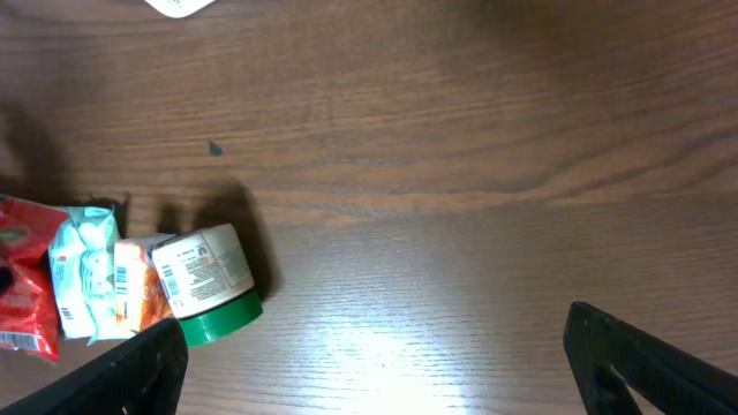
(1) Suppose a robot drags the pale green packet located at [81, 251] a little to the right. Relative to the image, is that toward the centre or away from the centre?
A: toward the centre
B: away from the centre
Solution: A
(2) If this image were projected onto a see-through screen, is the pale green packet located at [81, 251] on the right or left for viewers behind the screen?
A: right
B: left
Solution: A
